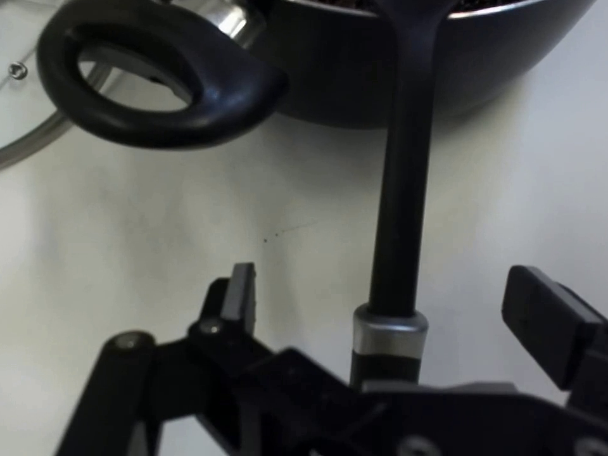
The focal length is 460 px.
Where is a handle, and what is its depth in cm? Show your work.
Pixel: (148, 33)
Opposite edges: (37, 49), (276, 104)
Span in the image = √((276 − 37)² + (104 − 49)²) = 245 px
True span ≈ 8.1 cm
Depth = focal length × true span / span in the image = 460 × 8.1 / 245 = 15.2 cm
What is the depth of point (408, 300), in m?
0.154
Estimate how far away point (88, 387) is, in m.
0.093
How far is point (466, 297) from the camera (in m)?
0.235
